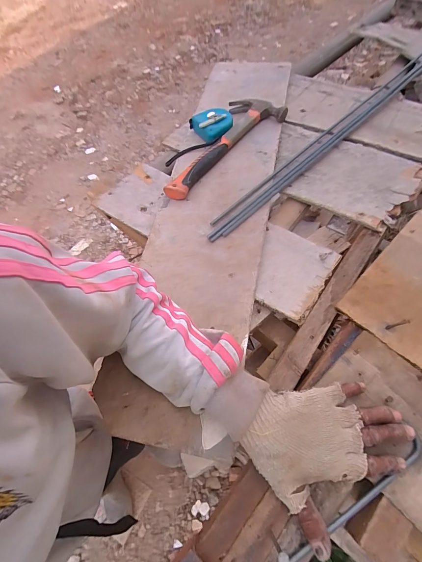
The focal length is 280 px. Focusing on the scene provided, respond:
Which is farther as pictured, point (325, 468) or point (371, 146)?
point (371, 146)

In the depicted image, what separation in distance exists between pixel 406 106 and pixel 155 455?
1.427m

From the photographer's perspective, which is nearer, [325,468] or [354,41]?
[325,468]

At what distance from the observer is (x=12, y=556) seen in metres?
0.194

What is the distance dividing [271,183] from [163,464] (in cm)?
118.1

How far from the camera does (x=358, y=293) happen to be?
418mm

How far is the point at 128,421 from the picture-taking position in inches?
14.15

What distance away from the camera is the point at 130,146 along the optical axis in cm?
206.2

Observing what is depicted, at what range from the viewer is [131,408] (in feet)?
1.202

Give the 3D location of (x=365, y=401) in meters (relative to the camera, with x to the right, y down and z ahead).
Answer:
(0.193, 0.151, 0.349)

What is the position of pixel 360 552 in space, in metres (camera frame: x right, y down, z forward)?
(0.418, 0.761, 0.779)

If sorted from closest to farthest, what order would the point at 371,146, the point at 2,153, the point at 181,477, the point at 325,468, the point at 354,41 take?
the point at 325,468 → the point at 371,146 → the point at 354,41 → the point at 181,477 → the point at 2,153

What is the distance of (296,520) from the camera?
11.90 inches

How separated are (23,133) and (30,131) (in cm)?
7.0

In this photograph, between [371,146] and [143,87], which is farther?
[143,87]

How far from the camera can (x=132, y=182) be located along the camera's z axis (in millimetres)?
586

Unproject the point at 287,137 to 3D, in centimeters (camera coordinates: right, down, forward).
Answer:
(16.9, -31.7, 61.5)

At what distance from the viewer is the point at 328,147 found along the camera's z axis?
0.585m

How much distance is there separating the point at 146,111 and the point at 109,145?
461 millimetres

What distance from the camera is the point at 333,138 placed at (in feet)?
1.939

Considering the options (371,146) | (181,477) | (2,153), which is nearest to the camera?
(371,146)

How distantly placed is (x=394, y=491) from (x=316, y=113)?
2.360ft

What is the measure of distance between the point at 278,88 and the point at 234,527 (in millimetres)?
864
